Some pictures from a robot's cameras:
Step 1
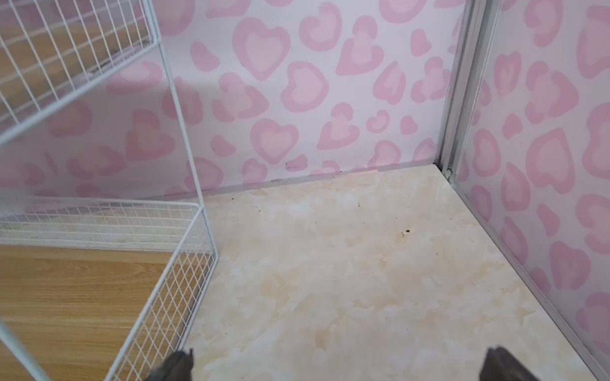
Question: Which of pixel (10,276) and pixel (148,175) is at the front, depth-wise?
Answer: It looks like pixel (10,276) is nearer.

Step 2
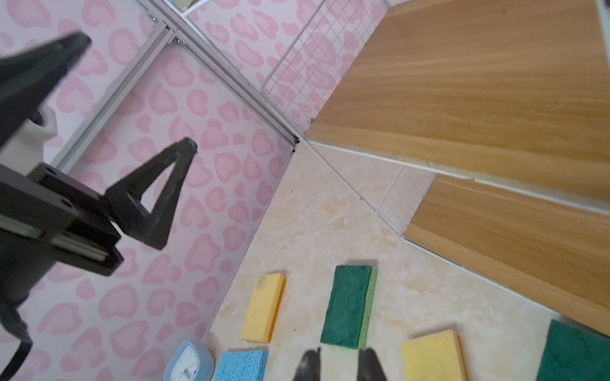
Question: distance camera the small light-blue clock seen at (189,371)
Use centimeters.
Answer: The depth is 67.3 cm.

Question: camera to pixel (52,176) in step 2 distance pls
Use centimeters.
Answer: Estimated at 23.2 cm.

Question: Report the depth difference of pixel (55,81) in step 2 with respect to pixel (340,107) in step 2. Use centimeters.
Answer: My estimate is -17.6 cm.

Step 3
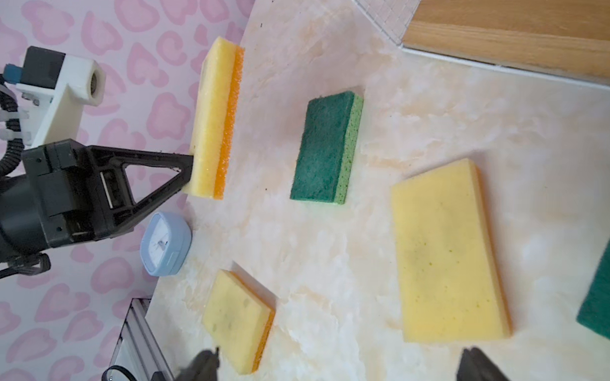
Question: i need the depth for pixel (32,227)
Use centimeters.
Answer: Approximately 25.8 cm.

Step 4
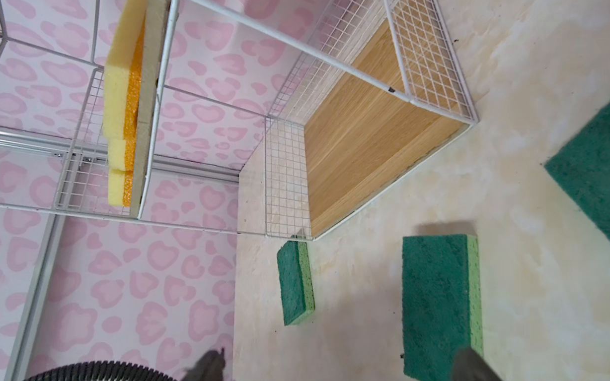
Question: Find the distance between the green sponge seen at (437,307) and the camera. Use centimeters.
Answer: The green sponge seen at (437,307) sits about 27.0 cm away.

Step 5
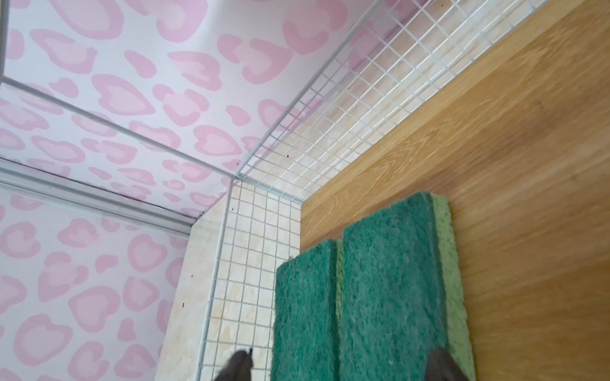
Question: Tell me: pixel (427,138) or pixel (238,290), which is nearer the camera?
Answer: Pixel (427,138) is in front.

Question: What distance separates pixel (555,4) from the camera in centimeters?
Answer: Around 15.9 cm.

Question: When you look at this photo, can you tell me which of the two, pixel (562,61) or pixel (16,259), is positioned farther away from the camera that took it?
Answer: Pixel (16,259) is farther.

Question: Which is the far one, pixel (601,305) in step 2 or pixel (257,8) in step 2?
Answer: pixel (257,8) in step 2

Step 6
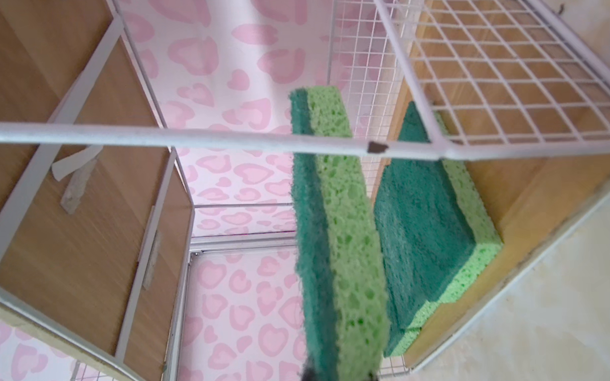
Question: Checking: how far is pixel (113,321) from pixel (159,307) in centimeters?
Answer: 7.8 cm or so.

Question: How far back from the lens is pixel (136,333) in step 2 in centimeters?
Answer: Close to 76.6 cm.

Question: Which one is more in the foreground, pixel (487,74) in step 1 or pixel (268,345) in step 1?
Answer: Going with pixel (268,345) in step 1.

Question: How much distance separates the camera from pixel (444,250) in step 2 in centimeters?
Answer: 44.8 cm or so.

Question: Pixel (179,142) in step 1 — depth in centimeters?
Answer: The camera is 50.6 cm from pixel (179,142) in step 1.

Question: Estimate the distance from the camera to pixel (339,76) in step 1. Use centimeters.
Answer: The depth is 47.8 cm.

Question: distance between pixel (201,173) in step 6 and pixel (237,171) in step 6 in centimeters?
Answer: About 7.1 cm.

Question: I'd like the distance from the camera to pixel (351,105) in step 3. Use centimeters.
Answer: Roughly 34.9 cm from the viewpoint.

